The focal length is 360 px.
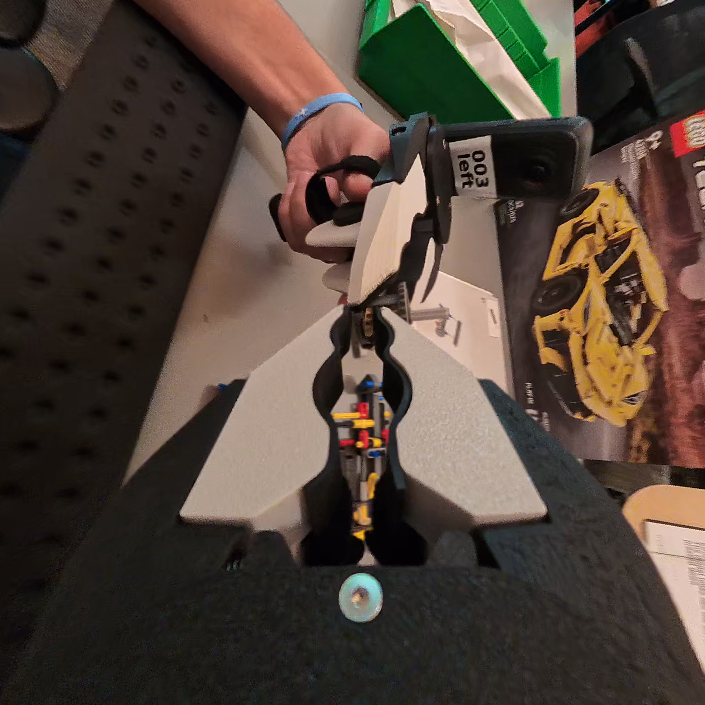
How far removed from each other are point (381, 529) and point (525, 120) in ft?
1.085

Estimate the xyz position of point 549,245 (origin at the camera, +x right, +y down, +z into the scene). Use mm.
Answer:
(273, -147, 483)

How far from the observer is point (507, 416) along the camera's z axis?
8.3 centimetres

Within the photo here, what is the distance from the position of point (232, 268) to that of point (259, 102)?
125 millimetres

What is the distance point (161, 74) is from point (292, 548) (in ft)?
1.056

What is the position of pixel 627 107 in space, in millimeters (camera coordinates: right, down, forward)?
(758, -672, 948)

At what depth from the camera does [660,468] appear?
2.845 meters

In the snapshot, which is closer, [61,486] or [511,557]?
[511,557]

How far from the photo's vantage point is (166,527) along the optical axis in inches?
2.52

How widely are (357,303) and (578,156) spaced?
15.9cm

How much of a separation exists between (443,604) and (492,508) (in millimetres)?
21

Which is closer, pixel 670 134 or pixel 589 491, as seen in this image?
pixel 589 491

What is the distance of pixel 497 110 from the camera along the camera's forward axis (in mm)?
401

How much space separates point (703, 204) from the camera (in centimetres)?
36.2

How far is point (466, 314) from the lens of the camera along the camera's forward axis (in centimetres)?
46.7

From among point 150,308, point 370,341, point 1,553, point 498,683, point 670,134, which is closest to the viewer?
point 498,683

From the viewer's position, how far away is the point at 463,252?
48.8 cm

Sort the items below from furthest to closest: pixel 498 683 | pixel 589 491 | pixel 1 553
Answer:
1. pixel 1 553
2. pixel 589 491
3. pixel 498 683

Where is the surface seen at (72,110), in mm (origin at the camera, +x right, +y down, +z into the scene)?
(-168, -147, 226)

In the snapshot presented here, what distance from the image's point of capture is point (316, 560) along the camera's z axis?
0.302 metres

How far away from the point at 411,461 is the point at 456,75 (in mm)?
446

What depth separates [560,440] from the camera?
1.528 feet

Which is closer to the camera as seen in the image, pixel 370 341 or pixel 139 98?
pixel 370 341
